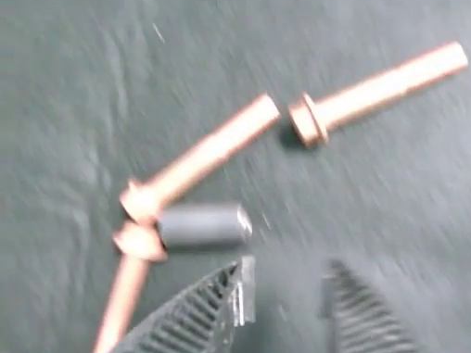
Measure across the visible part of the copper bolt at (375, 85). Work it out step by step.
Real size ≈ 6.8 cm
Edges: (296, 128), (455, 42)
Size in pixels = √((455 - 296)² + (128 - 42)²) = 181 px
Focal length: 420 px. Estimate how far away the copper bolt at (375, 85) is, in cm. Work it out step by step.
Distance = focal length × real size / size in pixels = 420 × 6.8 / 181 = 15.8 cm
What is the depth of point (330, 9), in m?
0.17
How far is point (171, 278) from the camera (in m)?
0.17
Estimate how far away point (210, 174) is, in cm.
17.1
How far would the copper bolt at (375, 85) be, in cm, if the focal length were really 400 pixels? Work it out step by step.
Distance = focal length × real size / size in pixels = 400 × 6.8 / 181 = 15.0 cm
